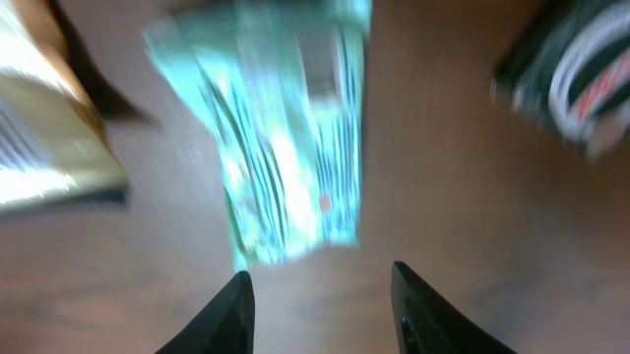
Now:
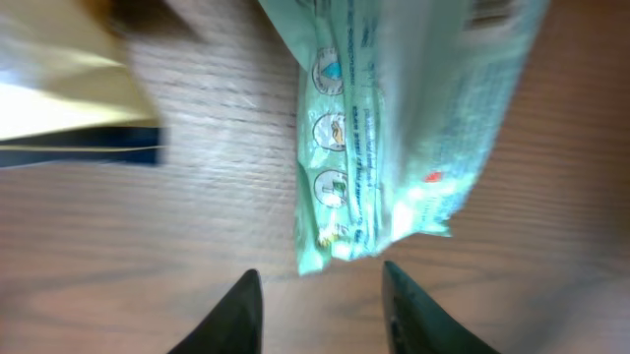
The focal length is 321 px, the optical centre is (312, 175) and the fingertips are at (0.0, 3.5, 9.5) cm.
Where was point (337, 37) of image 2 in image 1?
[230, 111]
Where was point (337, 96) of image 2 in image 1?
[238, 149]
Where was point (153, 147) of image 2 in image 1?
[122, 190]
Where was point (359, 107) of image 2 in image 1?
[253, 159]
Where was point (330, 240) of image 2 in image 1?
[251, 250]
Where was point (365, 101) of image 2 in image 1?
[256, 151]
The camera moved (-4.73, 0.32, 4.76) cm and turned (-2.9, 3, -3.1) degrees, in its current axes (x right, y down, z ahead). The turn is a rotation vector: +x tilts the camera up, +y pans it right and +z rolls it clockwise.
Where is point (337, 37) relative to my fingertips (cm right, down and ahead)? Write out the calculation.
Match in image 1: (230, 111)
Lens distortion: small
With the camera's turn undone = (230, 111) rotated by (2.9, -3, 3.1) degrees = (215, 88)
Parallax in x = 215 - 337 = -122 px
Pixels from centre = 215 - 312 = -97 px
Depth = (focal length * move right - pixels from centre * move ahead) / parallax = (321 * (-4.73) - (-97) * 4.76) / (-122) = (-1518.33 - (-461.72)) / (-122) = -1056.61 / (-122) = 8.7 cm
Right of the camera = (x - centre x) * depth / focal length = (337 - 312) * 8.7 / 321 = 0.7 cm
Down from the camera = (y - centre y) * depth / focal length = (37 - 175) * 8.7 / 321 = -3.7 cm
Offset = (right, down, depth) - fingertips = (0.7, -3.7, 8.7) - (0.0, 3.5, 9.5) = (0.7, -7.2, -0.8) cm
Is that point where the fingertips would close? no
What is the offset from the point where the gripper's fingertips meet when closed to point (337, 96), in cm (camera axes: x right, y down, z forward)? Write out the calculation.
Match in image 1: (238, 149)
Lens distortion: small
With the camera's turn undone = (238, 149) rotated by (2.9, -3, 3.1) degrees = (222, 128)
Parallax in x = 222 - 337 = -115 px
Pixels from centre = 222 - 312 = -90 px
Depth = (focal length * move right - pixels from centre * move ahead) / parallax = (321 * (-4.73) - (-90) * 4.76) / (-115) = (-1518.33 - (-428.4)) / (-115) = -1089.93 / (-115) = 9.5 cm
Right of the camera = (x - centre x) * depth / focal length = (337 - 312) * 9.5 / 321 = 0.7 cm
Down from the camera = (y - centre y) * depth / focal length = (96 - 175) * 9.5 / 321 = -2.3 cm
Offset = (right, down, depth) - fingertips = (0.7, -2.3, 9.5) - (0.0, 3.5, 9.5) = (0.7, -5.8, 0.0) cm
Is that point where the fingertips would close? no
